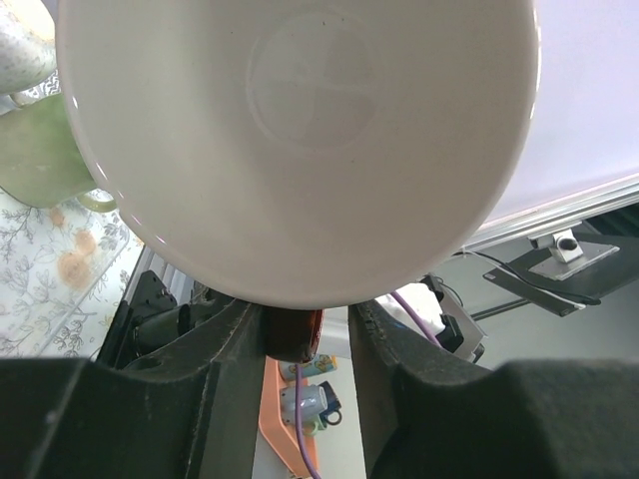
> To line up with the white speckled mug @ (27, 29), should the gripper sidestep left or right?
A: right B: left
B
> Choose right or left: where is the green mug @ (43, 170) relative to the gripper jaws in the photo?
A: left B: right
A
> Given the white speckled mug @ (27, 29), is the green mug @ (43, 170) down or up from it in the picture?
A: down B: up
A
